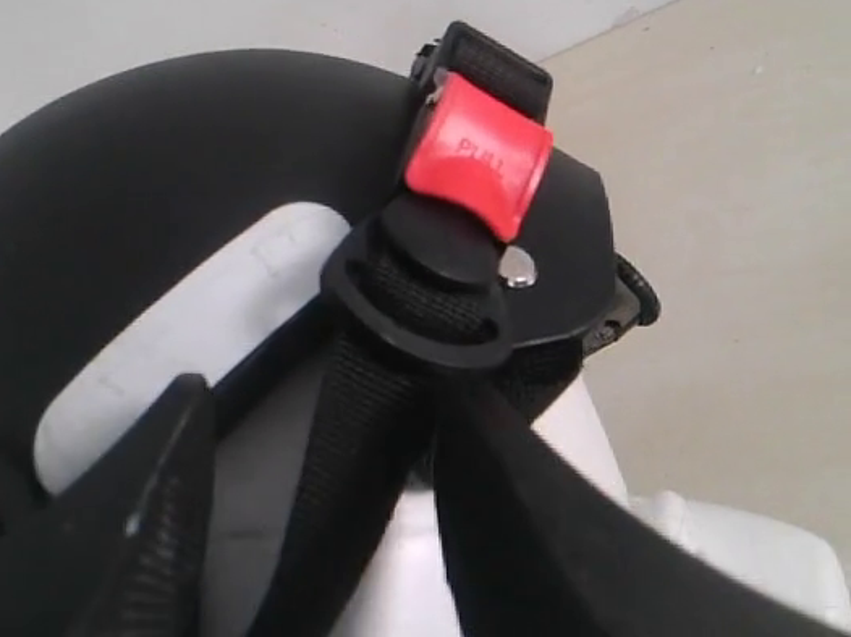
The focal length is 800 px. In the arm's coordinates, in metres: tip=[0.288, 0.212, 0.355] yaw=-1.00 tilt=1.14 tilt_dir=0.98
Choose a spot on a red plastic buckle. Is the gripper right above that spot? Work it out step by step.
Red plastic buckle: at (474, 162)
Going straight down, the gripper lands at: (327, 426)
Offset right in the picture ≈ 0.025 m
Offset up in the picture ≈ 0.045 m
Picture right, in the arm's axes = (cos(yaw), sin(yaw)) = (cos(-1.00), sin(-1.00)) = (0.540, -0.841)
Picture up, in the arm's axes = (-sin(yaw), cos(yaw)) = (0.841, 0.540)
Move = offset right × picture right + offset up × picture up = 0.025 × (0.540, -0.841) + 0.045 × (0.841, 0.540) = (0.051, 0.003) m
Goal = tip + move = (0.288, 0.212) + (0.051, 0.003) = (0.339, 0.215) m
Length of the move = √(0.051² + 0.003²) = 0.051 m
Lined up (within 0.02 m)? 0.051 ≥ 0.02, so no
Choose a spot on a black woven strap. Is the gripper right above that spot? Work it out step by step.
Black woven strap: at (350, 492)
Going straight down, the gripper lands at: (327, 426)
Offset right in the picture ≈ 0.004 m
Offset up in the picture ≈ -0.011 m
Picture right, in the arm's axes = (cos(yaw), sin(yaw)) = (cos(-1.00), sin(-1.00)) = (0.540, -0.841)
Picture up, in the arm's axes = (-sin(yaw), cos(yaw)) = (0.841, 0.540)
Move = offset right × picture right + offset up × picture up = 0.004 × (0.540, -0.841) + (-0.011) × (0.841, 0.540) = (-0.007, -0.009) m
Goal = tip + move = (0.288, 0.212) + (-0.007, -0.009) = (0.281, 0.203) m
Length of the move = √((-0.007)² + (-0.009)²) = 0.011 m
Lined up (within 0.02 m)? 0.011 < 0.02, so yes
